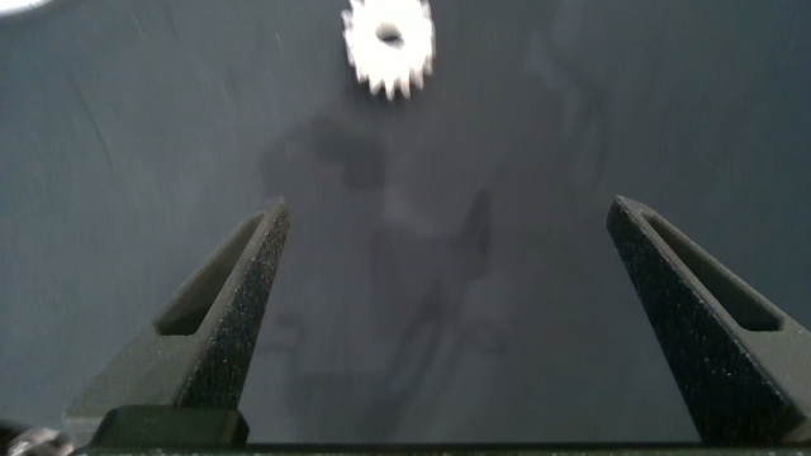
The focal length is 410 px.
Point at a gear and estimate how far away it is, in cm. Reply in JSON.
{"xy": [387, 24], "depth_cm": 19.6}
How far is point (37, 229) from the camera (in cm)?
19.9
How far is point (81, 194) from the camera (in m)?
0.199
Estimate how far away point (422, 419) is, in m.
0.260
